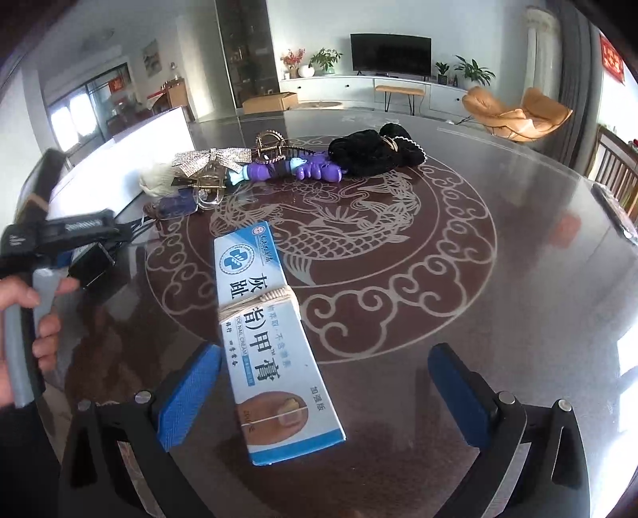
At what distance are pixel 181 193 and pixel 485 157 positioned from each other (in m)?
0.41

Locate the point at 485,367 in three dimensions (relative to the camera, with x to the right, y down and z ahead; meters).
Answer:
(0.092, 0.053, 0.110)

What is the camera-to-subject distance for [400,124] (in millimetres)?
371

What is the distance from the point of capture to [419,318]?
136 mm

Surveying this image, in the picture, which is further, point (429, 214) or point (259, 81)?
point (259, 81)

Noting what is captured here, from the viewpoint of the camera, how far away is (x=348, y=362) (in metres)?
0.12

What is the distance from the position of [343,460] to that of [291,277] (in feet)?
0.38

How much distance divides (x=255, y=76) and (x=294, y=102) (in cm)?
83.1

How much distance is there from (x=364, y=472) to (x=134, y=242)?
0.30 meters

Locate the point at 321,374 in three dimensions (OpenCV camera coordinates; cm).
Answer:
(-0.1, 5.3, 12.1)

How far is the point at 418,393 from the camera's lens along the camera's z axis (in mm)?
108

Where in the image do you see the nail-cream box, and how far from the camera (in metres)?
(271, 339), 0.107 metres

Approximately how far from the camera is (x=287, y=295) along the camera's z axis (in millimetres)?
123

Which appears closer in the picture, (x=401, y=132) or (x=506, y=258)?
(x=506, y=258)

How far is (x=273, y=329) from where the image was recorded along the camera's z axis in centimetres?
11.0

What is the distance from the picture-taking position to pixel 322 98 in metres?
2.36

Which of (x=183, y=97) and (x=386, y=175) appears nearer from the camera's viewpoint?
(x=386, y=175)

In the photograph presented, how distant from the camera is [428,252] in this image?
169 millimetres
